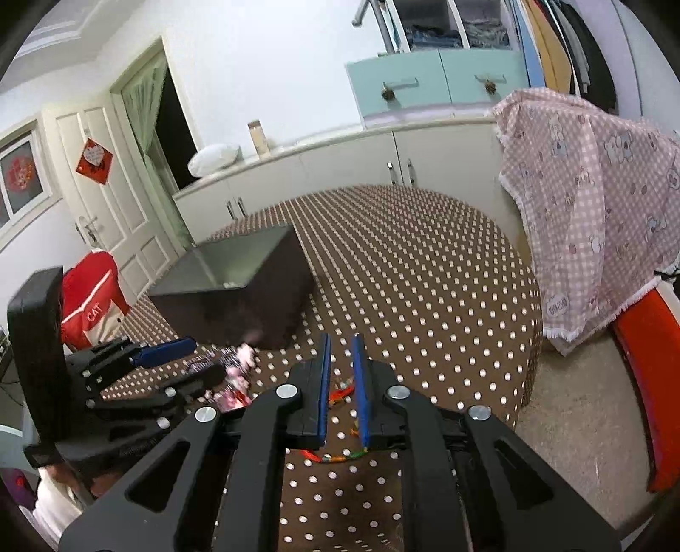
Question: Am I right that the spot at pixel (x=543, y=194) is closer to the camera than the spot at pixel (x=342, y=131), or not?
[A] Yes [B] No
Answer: A

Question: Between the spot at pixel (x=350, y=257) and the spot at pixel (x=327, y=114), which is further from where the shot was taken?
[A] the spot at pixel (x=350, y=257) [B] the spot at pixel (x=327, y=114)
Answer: B

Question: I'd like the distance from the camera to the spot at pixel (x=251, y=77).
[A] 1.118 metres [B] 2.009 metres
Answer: A

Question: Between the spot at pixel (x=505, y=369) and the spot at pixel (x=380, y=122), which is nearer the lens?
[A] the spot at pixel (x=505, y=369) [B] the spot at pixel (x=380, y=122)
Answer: A

